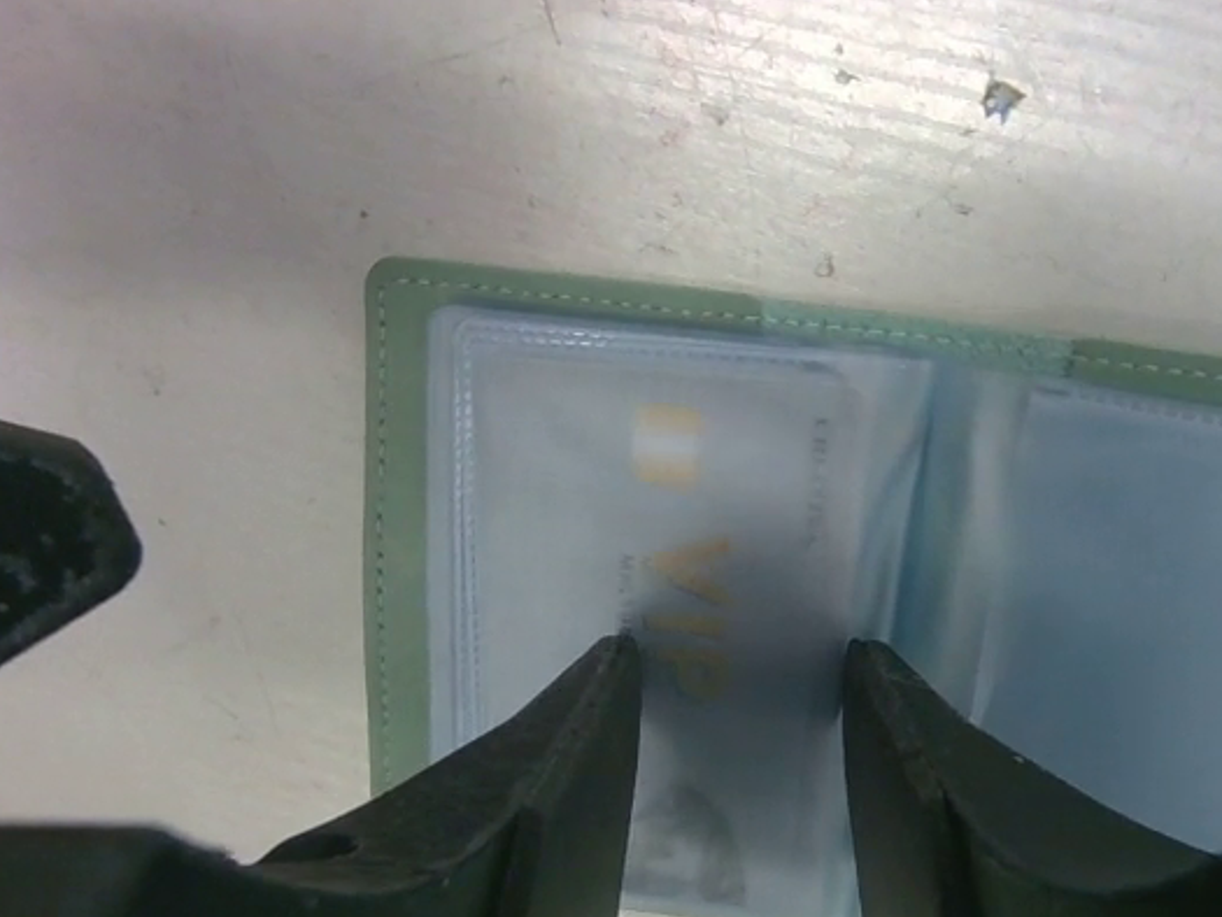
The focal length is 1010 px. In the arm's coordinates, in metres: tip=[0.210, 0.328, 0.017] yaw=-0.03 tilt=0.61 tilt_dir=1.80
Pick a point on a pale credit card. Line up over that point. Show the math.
Pale credit card: at (711, 473)
Going straight down, the gripper lands at: (747, 634)
Error right in the picture ≈ -0.005 m
Error up in the picture ≈ 0.026 m
Picture right, in the arm's axes = (cos(yaw), sin(yaw)) = (cos(-0.03), sin(-0.03)) = (1.000, -0.030)
Picture up, in the arm's axes = (-sin(yaw), cos(yaw)) = (0.030, 1.000)
Move = error right × picture right + error up × picture up = -0.005 × (1.000, -0.030) + 0.026 × (0.030, 1.000) = (-0.004, 0.026) m
Target = tip + move = (0.210, 0.328) + (-0.004, 0.026) = (0.206, 0.354) m
Length of the move = √((-0.004)² + 0.026²) = 0.026 m
Lined up to begin with (within 0.02 m)? 0.026 ≥ 0.02, so no
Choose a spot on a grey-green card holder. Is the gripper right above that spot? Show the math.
Grey-green card holder: at (396, 508)
Going straight down, the gripper lands at: (747, 634)
Error right in the picture ≈ -0.059 m
Error up in the picture ≈ 0.017 m
Picture right, in the arm's axes = (cos(yaw), sin(yaw)) = (cos(-0.03), sin(-0.03)) = (1.000, -0.030)
Picture up, in the arm's axes = (-sin(yaw), cos(yaw)) = (0.030, 1.000)
Move = error right × picture right + error up × picture up = -0.059 × (1.000, -0.030) + 0.017 × (0.030, 1.000) = (-0.058, 0.019) m
Target = tip + move = (0.210, 0.328) + (-0.058, 0.019) = (0.152, 0.347) m
Length of the move = √((-0.058)² + 0.019²) = 0.061 m
Lined up (within 0.02 m)? 0.061 ≥ 0.02, so no
